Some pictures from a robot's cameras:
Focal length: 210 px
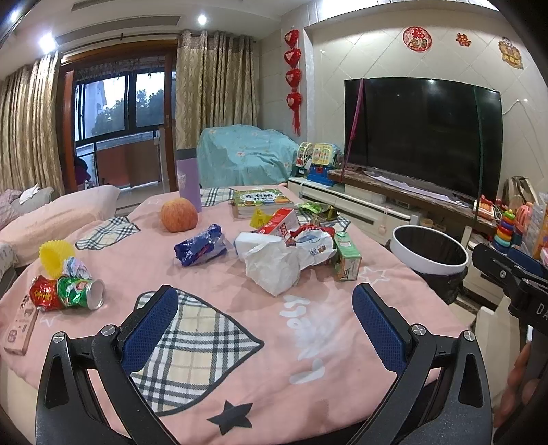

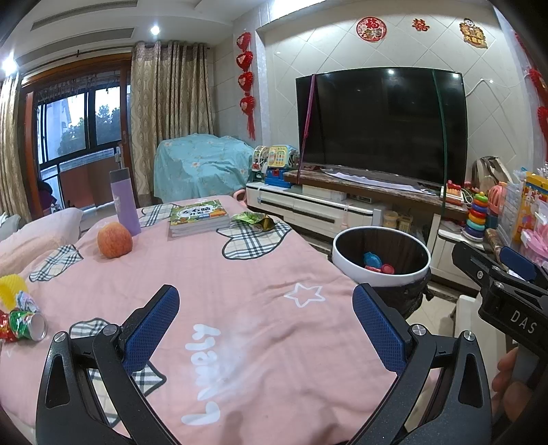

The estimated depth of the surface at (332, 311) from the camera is 26.1 centimeters.
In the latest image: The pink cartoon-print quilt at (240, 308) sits 28.2 centimeters from the camera.
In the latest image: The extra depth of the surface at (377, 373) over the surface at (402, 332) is 9.9 centimeters.
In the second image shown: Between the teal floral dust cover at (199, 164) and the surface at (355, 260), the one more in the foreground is the surface at (355, 260).
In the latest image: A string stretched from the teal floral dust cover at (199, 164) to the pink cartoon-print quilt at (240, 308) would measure 175.8 centimeters.
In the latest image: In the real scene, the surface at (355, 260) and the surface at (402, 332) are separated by 42.4 centimeters, point to point.
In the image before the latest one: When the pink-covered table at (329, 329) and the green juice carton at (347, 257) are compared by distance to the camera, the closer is the pink-covered table.
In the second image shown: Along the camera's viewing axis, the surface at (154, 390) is 15.0 centimeters out.
